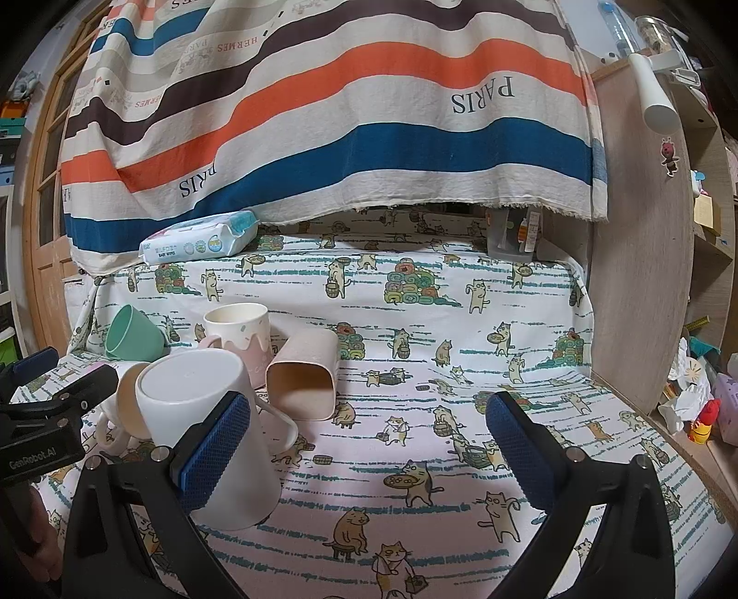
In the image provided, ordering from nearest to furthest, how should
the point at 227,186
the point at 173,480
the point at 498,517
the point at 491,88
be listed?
the point at 173,480
the point at 498,517
the point at 491,88
the point at 227,186

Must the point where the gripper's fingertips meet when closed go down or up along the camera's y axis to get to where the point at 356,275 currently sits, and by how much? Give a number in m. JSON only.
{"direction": "up", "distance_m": 0.085}

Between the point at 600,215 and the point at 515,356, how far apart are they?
10.15 inches

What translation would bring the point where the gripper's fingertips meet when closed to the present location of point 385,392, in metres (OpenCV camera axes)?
(0.018, 0.060, 0.200)

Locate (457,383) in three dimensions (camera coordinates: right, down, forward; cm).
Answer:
(12.2, 10.0, 37.0)

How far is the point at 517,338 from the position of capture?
394mm

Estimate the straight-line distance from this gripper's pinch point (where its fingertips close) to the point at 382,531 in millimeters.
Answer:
115

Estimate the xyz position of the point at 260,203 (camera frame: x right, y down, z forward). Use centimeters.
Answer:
(-18.2, -18.1, 43.0)

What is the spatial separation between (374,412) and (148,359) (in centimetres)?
38.2

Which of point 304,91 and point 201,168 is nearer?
point 304,91

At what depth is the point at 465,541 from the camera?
134 mm

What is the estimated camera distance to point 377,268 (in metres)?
0.38

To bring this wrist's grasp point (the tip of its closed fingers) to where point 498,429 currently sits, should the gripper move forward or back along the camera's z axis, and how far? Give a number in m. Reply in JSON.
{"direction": "back", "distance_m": 0.034}

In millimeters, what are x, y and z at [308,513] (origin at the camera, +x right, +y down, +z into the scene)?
(-43, 146, 163)

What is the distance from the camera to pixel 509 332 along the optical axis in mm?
396

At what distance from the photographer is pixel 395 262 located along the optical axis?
377 mm

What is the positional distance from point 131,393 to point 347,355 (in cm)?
30.1

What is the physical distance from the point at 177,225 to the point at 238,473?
46.1cm

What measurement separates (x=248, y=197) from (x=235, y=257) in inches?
4.78

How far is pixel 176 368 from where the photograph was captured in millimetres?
145

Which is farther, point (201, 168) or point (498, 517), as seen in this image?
point (201, 168)

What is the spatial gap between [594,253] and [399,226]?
360 millimetres

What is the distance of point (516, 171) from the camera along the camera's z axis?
0.28 m

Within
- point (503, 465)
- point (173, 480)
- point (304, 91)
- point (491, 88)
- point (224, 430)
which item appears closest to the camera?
point (173, 480)

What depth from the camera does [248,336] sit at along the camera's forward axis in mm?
296

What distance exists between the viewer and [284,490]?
0.18 m

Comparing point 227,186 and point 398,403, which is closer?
point 398,403
